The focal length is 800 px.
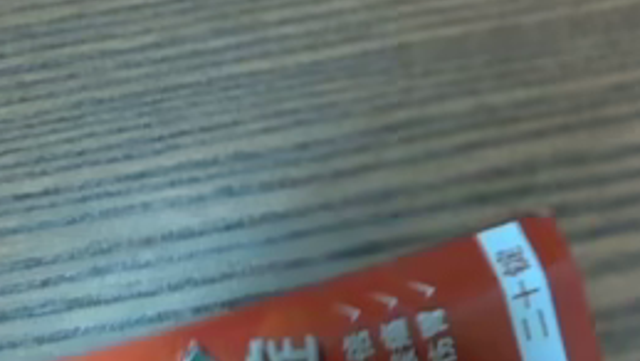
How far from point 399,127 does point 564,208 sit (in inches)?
1.23

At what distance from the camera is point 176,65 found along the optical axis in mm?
141

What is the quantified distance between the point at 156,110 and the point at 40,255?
32 millimetres

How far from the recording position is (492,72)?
147 mm

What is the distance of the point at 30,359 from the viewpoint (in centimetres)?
12.5

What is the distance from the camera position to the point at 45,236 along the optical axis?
131 mm

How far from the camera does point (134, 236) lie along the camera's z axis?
0.435ft

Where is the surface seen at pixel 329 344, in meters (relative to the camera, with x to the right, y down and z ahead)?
(0.001, 0.021, 0.102)

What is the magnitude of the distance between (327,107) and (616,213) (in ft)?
0.17

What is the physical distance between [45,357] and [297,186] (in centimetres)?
5.0

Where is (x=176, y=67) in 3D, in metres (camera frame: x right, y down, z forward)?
(-0.026, -0.020, 0.141)

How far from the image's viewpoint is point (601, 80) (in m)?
0.15

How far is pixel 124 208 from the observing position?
0.13m

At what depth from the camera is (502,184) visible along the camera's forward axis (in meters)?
0.14

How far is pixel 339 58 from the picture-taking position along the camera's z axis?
0.14 metres

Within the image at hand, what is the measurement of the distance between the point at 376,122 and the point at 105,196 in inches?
1.92

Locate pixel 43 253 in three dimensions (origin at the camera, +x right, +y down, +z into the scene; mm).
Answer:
(-46, 12, 130)

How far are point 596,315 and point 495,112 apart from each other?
0.125ft
